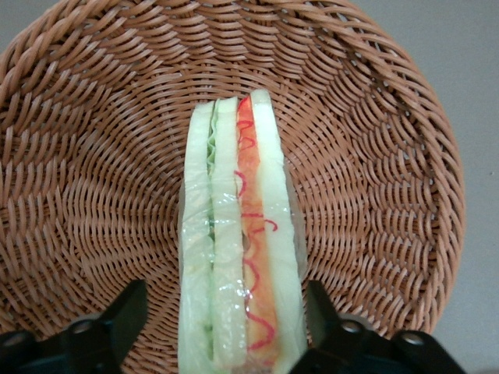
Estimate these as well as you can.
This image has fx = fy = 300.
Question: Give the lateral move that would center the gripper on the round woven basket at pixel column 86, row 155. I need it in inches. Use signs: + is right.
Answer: -4.0

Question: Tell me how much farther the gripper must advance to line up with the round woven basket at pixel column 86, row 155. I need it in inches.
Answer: 2.2

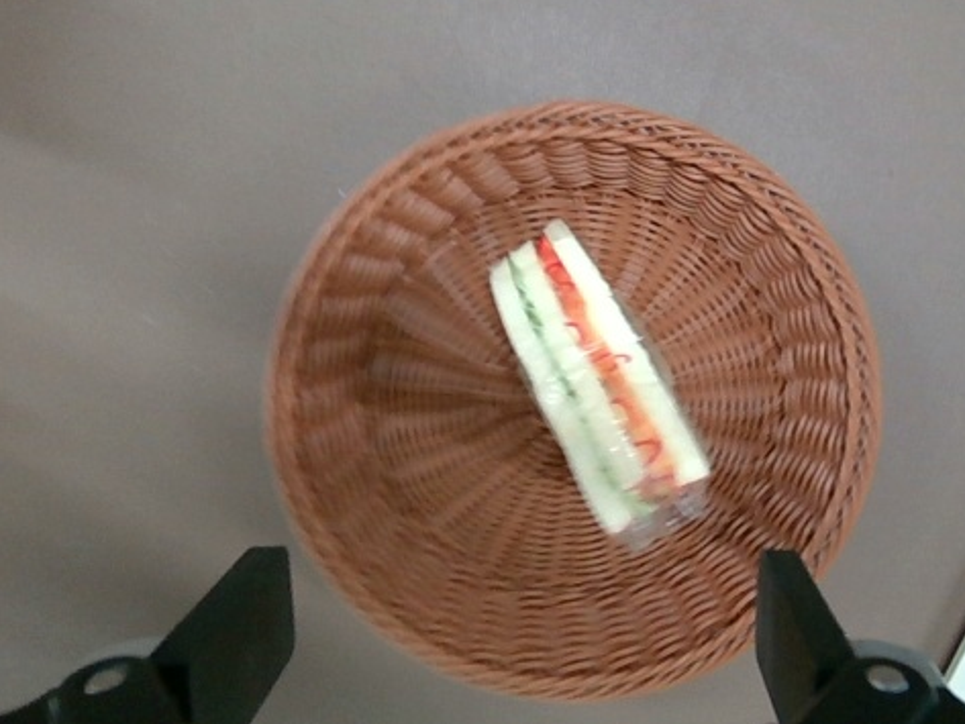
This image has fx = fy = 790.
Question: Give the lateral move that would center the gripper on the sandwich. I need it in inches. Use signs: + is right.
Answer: +0.7

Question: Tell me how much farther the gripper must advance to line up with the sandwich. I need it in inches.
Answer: 6.6

